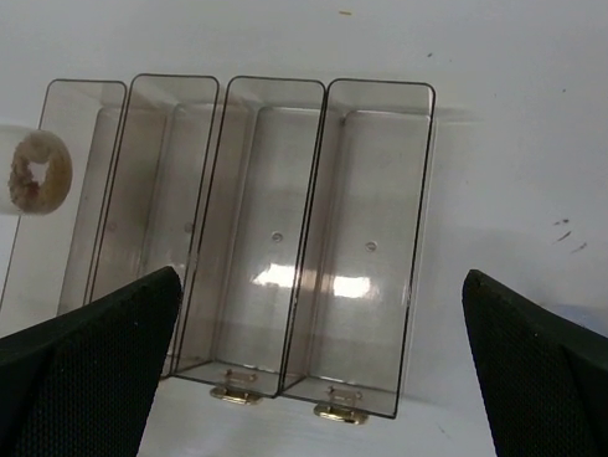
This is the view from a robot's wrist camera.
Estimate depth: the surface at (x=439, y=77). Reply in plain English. I'd say 38.9 centimeters.
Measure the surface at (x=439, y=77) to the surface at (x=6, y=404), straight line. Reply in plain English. roughly 38.0 centimeters
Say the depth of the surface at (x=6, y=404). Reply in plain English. Somewhere near 7.7 centimeters.
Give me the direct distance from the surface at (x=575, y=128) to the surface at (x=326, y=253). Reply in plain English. Around 21.6 centimeters, point to point.
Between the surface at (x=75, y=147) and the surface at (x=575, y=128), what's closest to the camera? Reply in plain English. That would be the surface at (x=575, y=128).
